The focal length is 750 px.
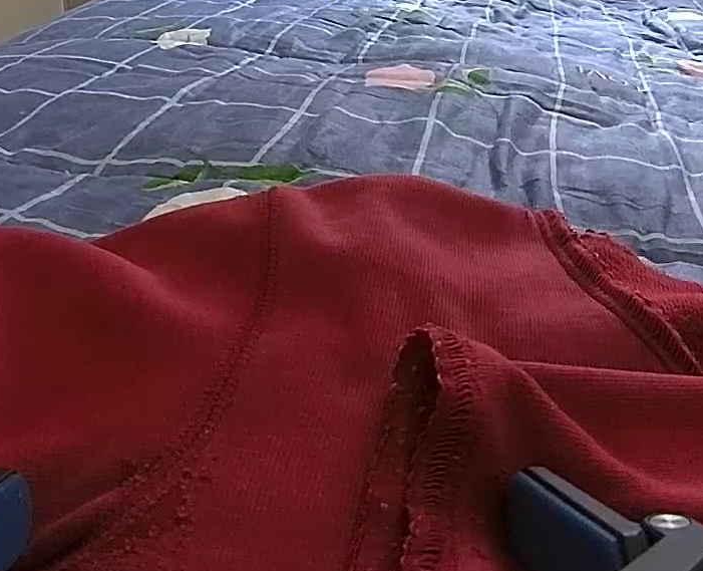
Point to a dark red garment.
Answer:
(281,370)

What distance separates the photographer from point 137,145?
1.056ft

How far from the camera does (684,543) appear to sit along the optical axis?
9.1cm

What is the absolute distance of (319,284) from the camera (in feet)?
0.669

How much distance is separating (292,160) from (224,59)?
0.553 feet

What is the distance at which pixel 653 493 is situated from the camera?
0.144 m

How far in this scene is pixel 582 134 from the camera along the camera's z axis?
379mm

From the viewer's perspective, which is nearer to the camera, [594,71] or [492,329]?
[492,329]

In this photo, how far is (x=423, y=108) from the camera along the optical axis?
0.383 meters

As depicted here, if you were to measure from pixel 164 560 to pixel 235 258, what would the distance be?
0.102 meters

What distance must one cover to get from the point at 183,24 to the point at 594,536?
510 mm

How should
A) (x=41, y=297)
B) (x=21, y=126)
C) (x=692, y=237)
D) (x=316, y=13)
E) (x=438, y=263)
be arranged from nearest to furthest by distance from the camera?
(x=41, y=297), (x=438, y=263), (x=692, y=237), (x=21, y=126), (x=316, y=13)

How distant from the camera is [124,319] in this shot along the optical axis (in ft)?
0.616

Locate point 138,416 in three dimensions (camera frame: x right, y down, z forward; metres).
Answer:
(-0.048, 0.030, 0.163)

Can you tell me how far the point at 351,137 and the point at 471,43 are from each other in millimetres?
233

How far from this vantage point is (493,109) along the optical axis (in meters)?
0.397

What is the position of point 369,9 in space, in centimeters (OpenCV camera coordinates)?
(1.9, -23.4, 60.3)

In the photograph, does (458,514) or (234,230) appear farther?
(234,230)
